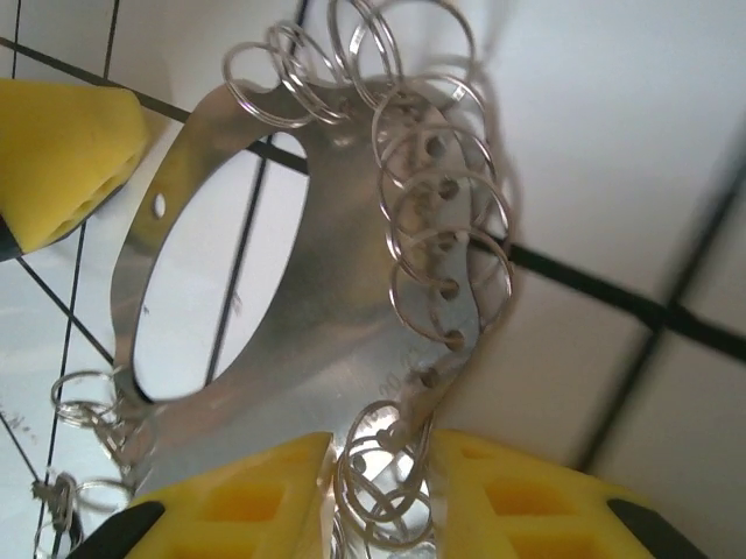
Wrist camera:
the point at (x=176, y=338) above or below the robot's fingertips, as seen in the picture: above
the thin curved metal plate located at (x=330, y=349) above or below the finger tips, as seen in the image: above
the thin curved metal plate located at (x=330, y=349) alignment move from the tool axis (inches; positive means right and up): (-0.5, 0.3)
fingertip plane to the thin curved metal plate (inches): 1.0
